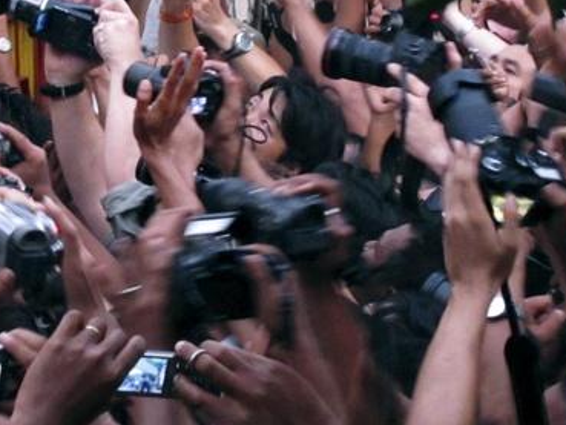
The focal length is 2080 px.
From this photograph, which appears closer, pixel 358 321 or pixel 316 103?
pixel 358 321

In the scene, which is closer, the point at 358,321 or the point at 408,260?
the point at 358,321

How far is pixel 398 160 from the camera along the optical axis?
532cm

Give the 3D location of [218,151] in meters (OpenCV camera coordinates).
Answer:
(-0.14, -0.14, 4.68)

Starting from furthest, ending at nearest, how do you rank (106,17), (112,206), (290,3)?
1. (290,3)
2. (106,17)
3. (112,206)

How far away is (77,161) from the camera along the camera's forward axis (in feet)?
15.7

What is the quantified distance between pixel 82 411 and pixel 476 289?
2.63 ft

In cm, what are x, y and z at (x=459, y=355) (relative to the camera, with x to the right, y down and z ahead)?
(25, 21, 304)

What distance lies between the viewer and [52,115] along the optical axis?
4831 mm

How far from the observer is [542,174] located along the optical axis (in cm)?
330

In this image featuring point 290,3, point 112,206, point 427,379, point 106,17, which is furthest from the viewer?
point 290,3

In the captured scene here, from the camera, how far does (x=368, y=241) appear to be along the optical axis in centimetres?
435

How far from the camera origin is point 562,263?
3376mm

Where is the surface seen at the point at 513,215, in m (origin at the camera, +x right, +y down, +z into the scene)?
(0.36, 0.00, 3.25)

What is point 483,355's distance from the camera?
3.68 meters

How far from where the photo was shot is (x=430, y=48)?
4387 mm

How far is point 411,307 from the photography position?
3.98m

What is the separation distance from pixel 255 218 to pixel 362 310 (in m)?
0.53

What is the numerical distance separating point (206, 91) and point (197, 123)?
0.09m

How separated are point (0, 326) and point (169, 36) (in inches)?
102

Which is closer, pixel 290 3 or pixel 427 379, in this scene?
pixel 427 379

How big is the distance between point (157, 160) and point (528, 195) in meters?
1.07

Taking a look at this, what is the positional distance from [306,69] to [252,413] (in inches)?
132
